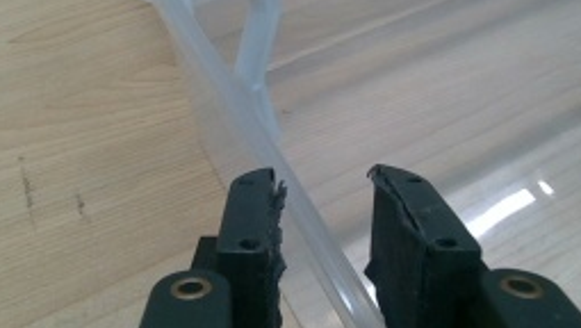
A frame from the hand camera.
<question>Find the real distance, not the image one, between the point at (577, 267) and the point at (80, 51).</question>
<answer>26.1 cm</answer>
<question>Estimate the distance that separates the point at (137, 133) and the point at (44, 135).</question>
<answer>4.5 cm</answer>
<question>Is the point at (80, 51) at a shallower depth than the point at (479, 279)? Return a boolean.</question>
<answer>False</answer>
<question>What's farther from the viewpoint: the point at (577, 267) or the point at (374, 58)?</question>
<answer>The point at (374, 58)</answer>
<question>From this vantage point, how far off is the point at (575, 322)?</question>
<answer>6.4 cm</answer>
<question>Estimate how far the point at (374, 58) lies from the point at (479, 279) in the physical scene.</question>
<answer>20.5 cm</answer>
